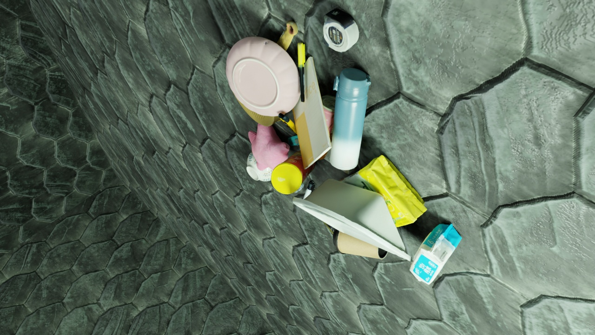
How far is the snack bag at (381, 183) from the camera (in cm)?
99.5
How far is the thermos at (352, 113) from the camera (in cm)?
87.7
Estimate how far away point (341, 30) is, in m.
0.767
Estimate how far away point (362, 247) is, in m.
1.111
